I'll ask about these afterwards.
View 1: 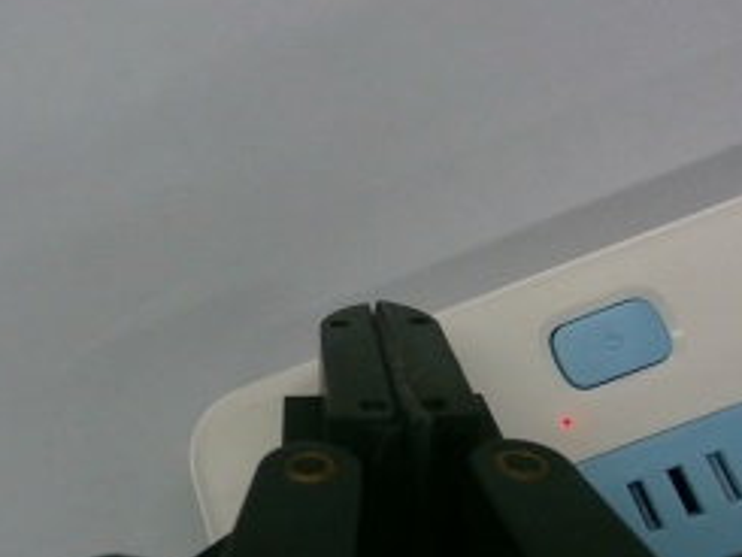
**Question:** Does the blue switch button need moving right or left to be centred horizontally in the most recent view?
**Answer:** left

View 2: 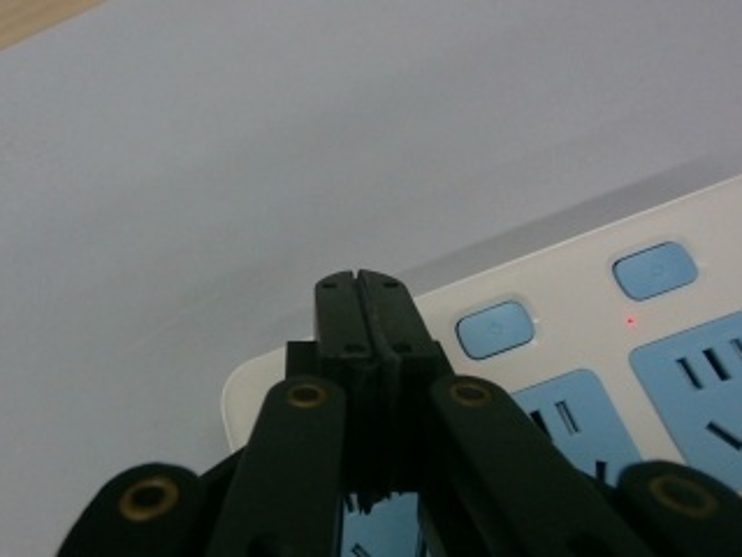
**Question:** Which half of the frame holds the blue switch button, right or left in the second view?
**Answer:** right

